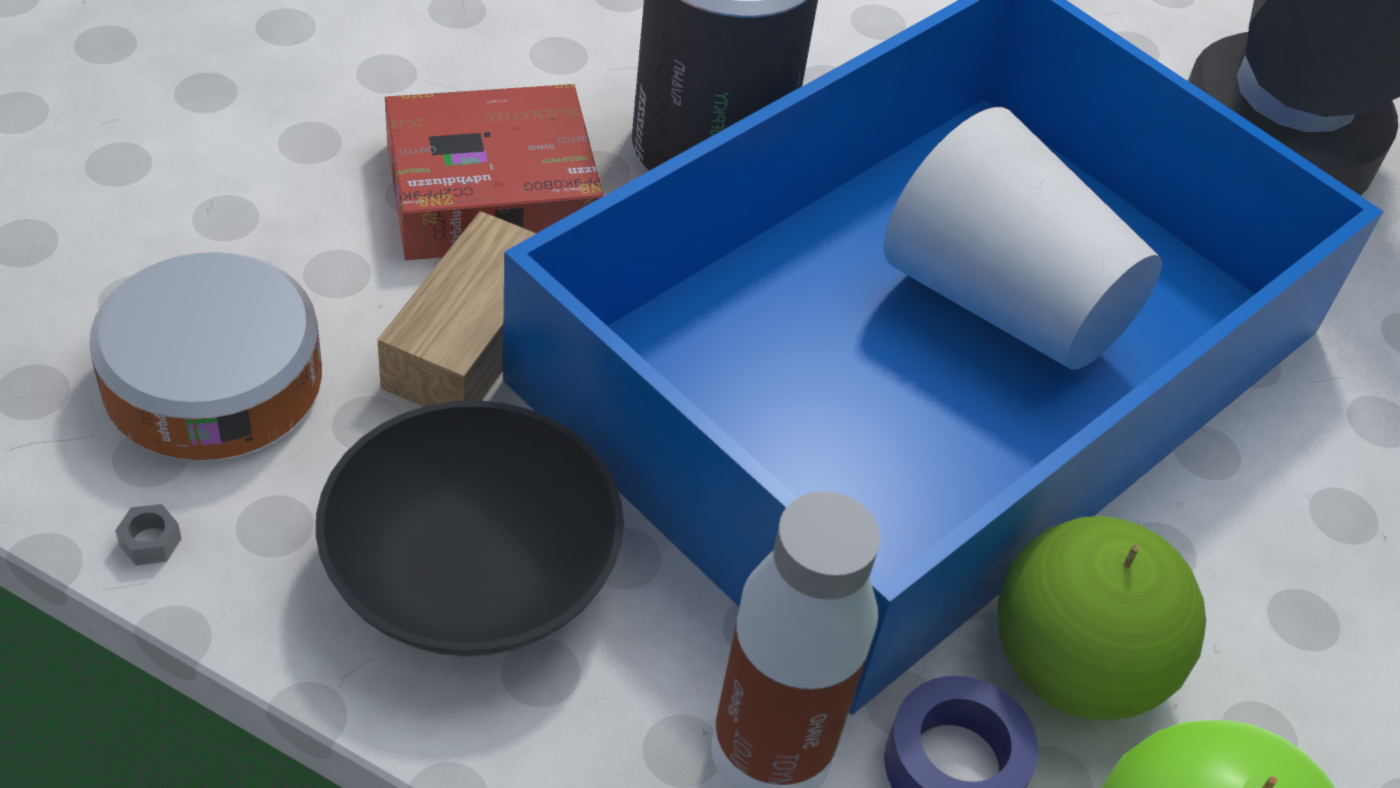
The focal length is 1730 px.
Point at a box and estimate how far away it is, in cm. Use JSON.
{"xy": [486, 161], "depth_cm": 74.5}
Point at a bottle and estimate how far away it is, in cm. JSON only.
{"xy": [799, 647], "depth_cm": 52.3}
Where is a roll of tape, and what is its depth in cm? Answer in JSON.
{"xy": [969, 713], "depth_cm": 61.5}
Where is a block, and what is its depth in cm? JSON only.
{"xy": [453, 321], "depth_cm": 68.4}
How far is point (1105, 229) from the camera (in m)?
0.689
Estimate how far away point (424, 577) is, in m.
0.637
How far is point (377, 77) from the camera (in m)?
0.817
